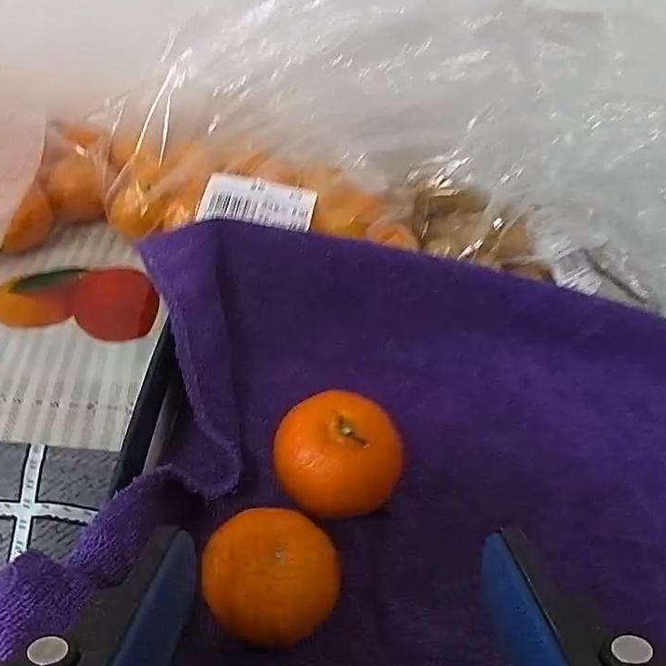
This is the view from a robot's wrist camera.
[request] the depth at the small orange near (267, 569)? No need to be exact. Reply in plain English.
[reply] The camera sees the small orange near (267, 569) at a depth of 6 in.
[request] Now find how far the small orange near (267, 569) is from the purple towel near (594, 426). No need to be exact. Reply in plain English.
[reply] The distance from the purple towel near (594, 426) to the small orange near (267, 569) is 7 in.
